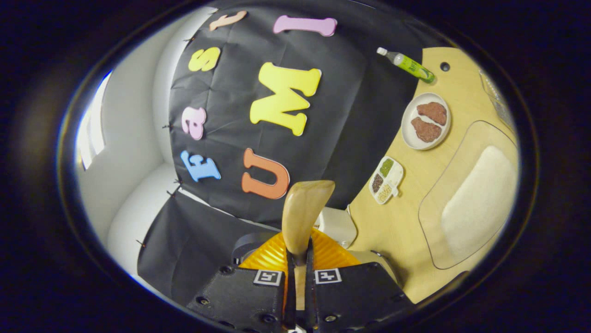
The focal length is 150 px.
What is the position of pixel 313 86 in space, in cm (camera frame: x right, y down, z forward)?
(7.1, -38.1, 51.6)

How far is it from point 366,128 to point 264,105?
458 millimetres

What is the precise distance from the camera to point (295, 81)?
516 millimetres

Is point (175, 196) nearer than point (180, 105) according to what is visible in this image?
No

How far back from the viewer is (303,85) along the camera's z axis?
521 millimetres

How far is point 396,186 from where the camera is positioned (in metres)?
0.414

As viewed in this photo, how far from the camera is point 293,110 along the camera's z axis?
589 millimetres

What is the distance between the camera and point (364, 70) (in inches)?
16.53

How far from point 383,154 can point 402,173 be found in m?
0.219

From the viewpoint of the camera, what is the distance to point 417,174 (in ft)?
1.099

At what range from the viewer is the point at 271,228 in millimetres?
928

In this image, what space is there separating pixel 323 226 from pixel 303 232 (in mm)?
478

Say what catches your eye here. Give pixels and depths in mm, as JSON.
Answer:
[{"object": "wooden spoon", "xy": [304, 213], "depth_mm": 90}]

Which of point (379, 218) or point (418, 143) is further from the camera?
point (379, 218)

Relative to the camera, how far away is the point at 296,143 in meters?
0.654

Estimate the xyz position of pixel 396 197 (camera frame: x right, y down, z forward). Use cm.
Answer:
(33.5, 10.5, 40.5)

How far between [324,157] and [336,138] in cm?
11.3

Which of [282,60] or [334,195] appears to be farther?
[334,195]
